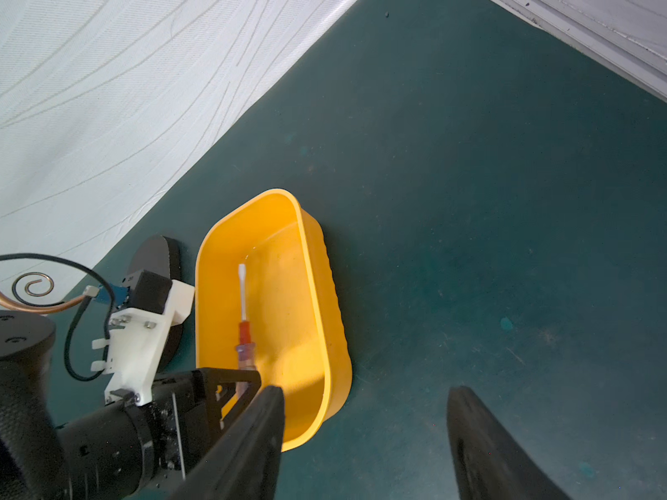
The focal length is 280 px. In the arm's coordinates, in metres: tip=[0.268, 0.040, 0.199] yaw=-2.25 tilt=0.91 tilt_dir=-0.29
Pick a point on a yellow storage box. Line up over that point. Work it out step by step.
Yellow storage box: at (269, 235)
Going straight down, the gripper lands at: (446, 376)
Offset right in the image ~ -0.225 m
Offset up in the image ~ 0.165 m
Image right, in the arm's axes = (cos(yaw), sin(yaw)) = (cos(-2.25), sin(-2.25)) = (-0.628, -0.778)
Image up, in the arm's axes = (-sin(yaw), cos(yaw)) = (0.778, -0.628)
Move = offset right * image right + offset up * image up = -0.225 * (-0.628, -0.778) + 0.165 * (0.778, -0.628) = (0.270, 0.071) m
Target = tip + move = (0.268, 0.040) + (0.270, 0.071) = (0.538, 0.111) m
Length of the move = sqrt(0.270**2 + 0.071**2) = 0.279 m
Lined up before moving (within 0.02 m)? 0.279 >= 0.02, so no
